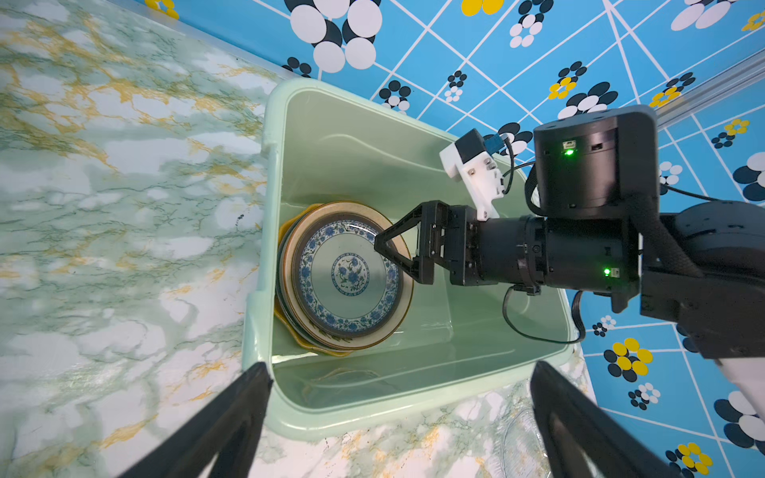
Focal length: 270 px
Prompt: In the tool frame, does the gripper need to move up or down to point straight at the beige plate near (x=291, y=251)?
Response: down

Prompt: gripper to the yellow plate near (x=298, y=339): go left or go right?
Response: left

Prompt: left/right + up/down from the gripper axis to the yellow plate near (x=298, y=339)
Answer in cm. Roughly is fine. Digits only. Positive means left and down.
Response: [+11, +16]

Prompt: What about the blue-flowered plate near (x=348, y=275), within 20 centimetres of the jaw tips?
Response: no

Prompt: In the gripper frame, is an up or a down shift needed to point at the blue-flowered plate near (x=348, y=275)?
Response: down

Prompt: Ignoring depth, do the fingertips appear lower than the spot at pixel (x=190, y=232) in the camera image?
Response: yes

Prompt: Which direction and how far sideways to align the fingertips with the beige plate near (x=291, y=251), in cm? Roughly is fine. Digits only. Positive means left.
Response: +12

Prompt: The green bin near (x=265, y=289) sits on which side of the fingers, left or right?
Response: left

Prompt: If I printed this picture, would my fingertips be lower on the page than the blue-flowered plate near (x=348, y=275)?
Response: yes

